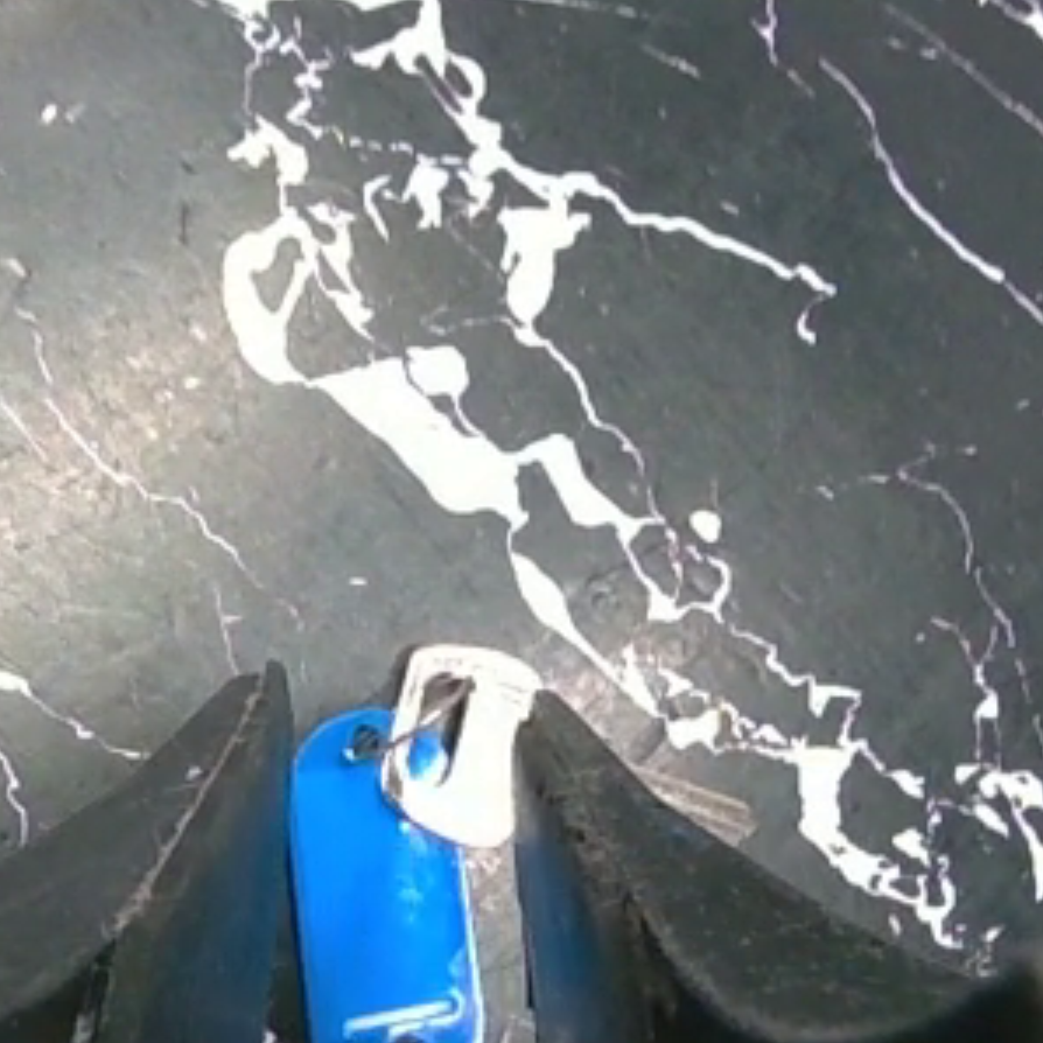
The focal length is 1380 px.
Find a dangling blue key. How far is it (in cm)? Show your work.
Location: (386, 943)
Endpoints: (300, 926), (466, 904)
Size in pixels = √((466 - 300)² + (926 - 904)²) = 167 px
Real size ≈ 2.0 cm
Distance from the camera = focal length · real size / size in pixels = 1380 · 2.0 / 167 = 16.5 cm
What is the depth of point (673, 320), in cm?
19.6
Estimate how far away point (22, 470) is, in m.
0.166
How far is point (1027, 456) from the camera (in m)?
0.210
